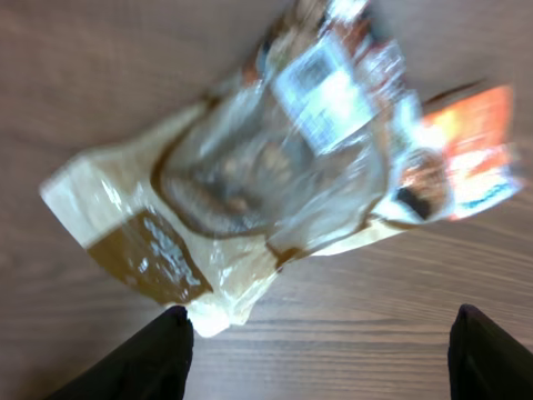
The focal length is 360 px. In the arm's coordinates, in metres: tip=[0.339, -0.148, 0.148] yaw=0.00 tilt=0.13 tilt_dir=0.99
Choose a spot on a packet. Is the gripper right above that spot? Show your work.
Packet: at (298, 167)
Going straight down, the gripper lands at: (285, 184)
Gap right in the image ≈ 0.007 m
Gap up in the image ≈ 0.011 m
Image right, in the arm's axes = (cos(yaw), sin(yaw)) = (cos(0.00), sin(0.00)) = (1.000, 0.000)
Image up, in the arm's axes = (-sin(yaw), cos(yaw)) = (0.000, 1.000)
Move = gap right · image right + gap up · image up = 0.007 · (1.000, 0.000) + 0.011 · (0.000, 1.000) = (0.007, 0.011) m
New position = tip + move = (0.339, -0.148) + (0.007, 0.011) = (0.346, -0.137) m
Length of the move = √(0.007² + 0.011²) = 0.013 m
Lined up (within 0.02 m)? 0.013 < 0.02, so yes
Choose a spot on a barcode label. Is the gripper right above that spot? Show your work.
Barcode label: at (318, 92)
Going straight down, the gripper lands at: (285, 184)
Gap right in the image ≈ 0.018 m
Gap up in the image ≈ 0.053 m
Image right, in the arm's axes = (cos(yaw), sin(yaw)) = (cos(0.00), sin(0.00)) = (1.000, 0.000)
Image up, in the arm's axes = (-sin(yaw), cos(yaw)) = (0.000, 1.000)
Move = gap right · image right + gap up · image up = 0.018 · (1.000, 0.000) + 0.053 · (0.000, 1.000) = (0.018, 0.053) m
New position = tip + move = (0.339, -0.148) + (0.018, 0.053) = (0.357, -0.095) m
Length of the move = √(0.018² + 0.053²) = 0.056 m
Lined up (within 0.02 m)? 0.056 ≥ 0.02, so no
